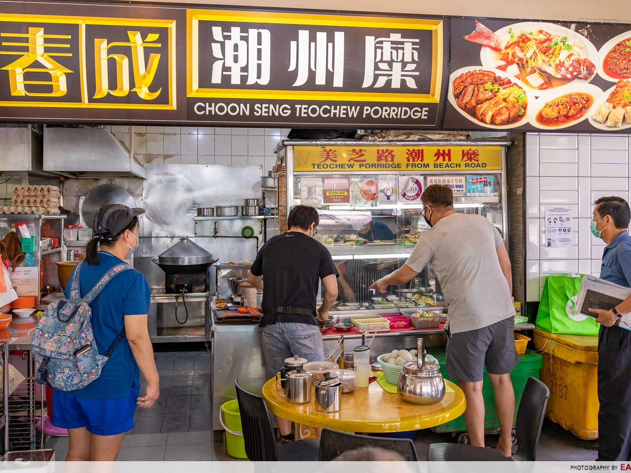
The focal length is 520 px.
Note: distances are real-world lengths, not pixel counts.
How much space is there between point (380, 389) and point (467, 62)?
8.12 ft

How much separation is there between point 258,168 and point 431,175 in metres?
4.12

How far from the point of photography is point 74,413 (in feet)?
8.97

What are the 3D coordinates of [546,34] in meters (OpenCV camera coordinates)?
(1.76, -1.54, 3.95)

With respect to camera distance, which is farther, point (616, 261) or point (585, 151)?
point (585, 151)

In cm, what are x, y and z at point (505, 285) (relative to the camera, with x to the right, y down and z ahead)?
(135, 35, 369)

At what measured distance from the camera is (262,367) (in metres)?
4.47

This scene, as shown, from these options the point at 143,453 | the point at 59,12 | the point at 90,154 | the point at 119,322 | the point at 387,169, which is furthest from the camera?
the point at 90,154

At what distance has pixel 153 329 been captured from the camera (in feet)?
25.4

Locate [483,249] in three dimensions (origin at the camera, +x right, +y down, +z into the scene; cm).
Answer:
(117, 9, 363)

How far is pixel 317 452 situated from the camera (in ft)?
9.32

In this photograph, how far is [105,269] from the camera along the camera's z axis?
2.76 m

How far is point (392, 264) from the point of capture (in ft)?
17.1

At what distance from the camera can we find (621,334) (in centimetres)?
349

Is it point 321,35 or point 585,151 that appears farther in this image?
point 585,151

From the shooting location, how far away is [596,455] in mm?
4003

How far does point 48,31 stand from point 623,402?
14.9 feet

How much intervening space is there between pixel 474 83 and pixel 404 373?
234 centimetres

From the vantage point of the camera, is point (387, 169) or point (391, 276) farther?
point (387, 169)

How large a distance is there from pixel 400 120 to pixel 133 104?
6.28 feet

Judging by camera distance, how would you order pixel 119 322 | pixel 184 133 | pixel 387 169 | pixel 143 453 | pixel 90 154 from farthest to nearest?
pixel 184 133
pixel 90 154
pixel 387 169
pixel 143 453
pixel 119 322

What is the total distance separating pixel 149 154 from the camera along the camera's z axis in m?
8.54

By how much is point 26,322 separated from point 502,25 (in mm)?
4548
